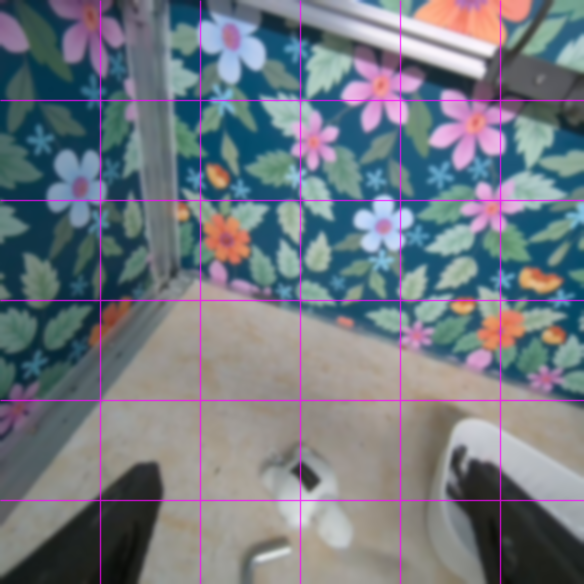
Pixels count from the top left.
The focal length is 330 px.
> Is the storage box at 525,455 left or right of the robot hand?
right
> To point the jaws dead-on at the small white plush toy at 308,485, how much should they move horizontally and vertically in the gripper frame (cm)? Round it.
left: 1 centimetre / down: 23 centimetres
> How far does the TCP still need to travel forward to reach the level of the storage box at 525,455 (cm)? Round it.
22 centimetres
